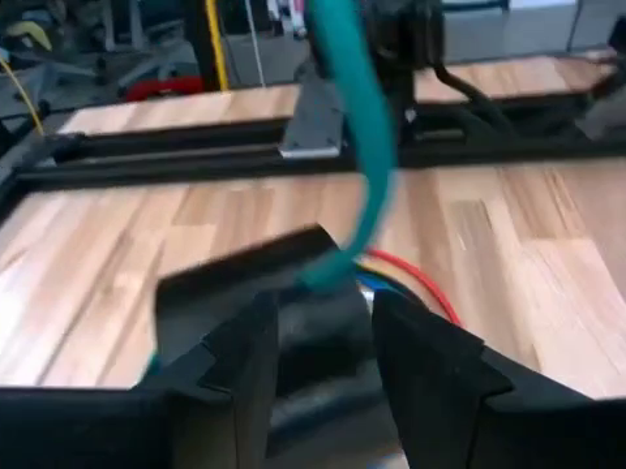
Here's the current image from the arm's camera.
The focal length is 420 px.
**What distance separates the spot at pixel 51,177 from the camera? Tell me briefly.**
Looks like 15.9 in.

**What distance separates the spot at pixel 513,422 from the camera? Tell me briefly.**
Looks like 2.0 in.

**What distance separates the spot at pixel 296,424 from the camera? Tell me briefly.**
Looks like 5.5 in.

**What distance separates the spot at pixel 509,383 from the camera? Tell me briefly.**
Looks like 2.4 in.

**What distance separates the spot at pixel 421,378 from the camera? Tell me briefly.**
Looks like 3.0 in.

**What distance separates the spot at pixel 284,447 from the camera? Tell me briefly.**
Looks like 5.5 in.

